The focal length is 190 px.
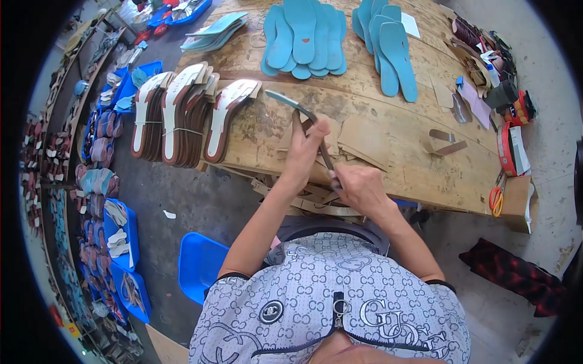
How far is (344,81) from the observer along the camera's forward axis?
1.433ft

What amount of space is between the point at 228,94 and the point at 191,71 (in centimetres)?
11.5

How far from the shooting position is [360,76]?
1.439 feet

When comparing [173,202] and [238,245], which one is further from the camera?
[173,202]

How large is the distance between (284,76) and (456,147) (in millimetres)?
550

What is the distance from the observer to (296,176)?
0.29m

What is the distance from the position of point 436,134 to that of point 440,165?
0.10 m

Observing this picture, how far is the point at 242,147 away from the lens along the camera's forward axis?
42.5 cm

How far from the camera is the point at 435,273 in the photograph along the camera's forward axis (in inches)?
11.19

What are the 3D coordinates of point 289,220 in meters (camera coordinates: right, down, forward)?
(-0.042, 0.103, 0.497)

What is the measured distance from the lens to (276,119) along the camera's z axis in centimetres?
43.0

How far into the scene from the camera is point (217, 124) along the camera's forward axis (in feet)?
1.29

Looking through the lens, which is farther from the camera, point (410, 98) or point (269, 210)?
point (410, 98)

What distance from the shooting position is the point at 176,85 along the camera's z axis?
299mm

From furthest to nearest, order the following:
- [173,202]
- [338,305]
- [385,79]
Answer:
[173,202], [385,79], [338,305]

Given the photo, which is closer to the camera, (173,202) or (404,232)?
(404,232)

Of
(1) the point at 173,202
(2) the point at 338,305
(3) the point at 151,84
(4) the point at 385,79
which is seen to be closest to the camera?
(2) the point at 338,305

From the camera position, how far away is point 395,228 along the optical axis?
30.4 centimetres

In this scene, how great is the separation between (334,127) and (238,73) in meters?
0.32

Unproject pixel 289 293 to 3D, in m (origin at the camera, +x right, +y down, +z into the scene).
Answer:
(-0.019, 0.138, 0.201)

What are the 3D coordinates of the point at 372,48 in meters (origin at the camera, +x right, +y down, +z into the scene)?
(0.192, -0.381, 0.407)

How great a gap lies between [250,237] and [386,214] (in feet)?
0.79

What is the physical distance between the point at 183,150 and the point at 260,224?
0.24 metres
